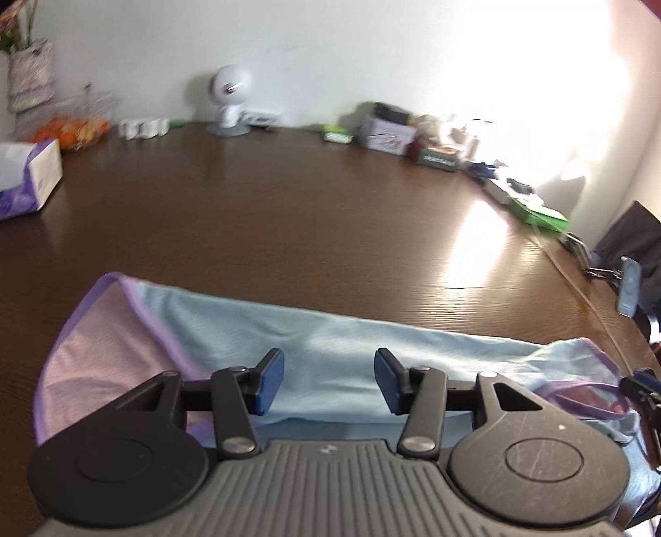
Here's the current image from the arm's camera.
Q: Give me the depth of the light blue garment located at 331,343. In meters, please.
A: The depth is 0.21 meters.
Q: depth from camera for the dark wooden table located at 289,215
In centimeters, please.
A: 33 centimeters.
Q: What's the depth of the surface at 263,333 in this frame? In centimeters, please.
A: 21 centimeters.
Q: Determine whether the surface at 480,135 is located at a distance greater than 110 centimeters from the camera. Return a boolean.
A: false
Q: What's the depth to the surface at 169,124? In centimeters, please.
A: Approximately 50 centimeters.
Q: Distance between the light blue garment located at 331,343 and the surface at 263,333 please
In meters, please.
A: Best guess: 0.05 meters.
